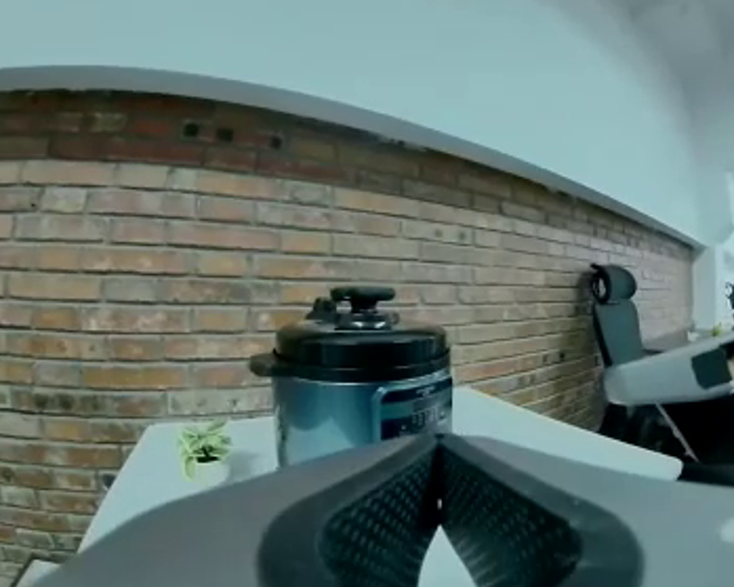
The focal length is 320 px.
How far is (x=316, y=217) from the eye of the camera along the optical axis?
744 mm

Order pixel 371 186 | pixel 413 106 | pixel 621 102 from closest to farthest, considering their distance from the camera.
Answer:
1. pixel 413 106
2. pixel 371 186
3. pixel 621 102

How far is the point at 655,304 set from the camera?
1436 millimetres

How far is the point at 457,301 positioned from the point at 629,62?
6.199 feet

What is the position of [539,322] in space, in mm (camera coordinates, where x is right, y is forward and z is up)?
(605, 1011, -112)

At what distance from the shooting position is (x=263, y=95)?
1.956ft

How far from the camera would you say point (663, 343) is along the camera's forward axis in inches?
48.79

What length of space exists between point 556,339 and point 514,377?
0.846ft

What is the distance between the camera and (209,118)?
65.2 cm

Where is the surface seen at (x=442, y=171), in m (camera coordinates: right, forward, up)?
(0.213, 0.866, 0.359)

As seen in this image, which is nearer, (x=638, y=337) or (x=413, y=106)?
(x=413, y=106)

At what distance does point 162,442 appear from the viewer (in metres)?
0.54

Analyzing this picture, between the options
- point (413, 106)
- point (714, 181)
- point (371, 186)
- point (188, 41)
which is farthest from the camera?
point (714, 181)

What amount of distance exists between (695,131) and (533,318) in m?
2.78

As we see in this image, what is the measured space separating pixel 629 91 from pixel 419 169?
4.818 feet

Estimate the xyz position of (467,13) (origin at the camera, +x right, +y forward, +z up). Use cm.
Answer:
(26.8, 73.2, 85.9)

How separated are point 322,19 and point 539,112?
0.71 meters

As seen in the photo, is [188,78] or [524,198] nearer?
[188,78]

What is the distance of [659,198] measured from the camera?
1210mm

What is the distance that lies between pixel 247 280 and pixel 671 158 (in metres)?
2.42

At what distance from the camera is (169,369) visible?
2.074 ft

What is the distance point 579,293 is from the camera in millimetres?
1108

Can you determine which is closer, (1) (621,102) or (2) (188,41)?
(2) (188,41)
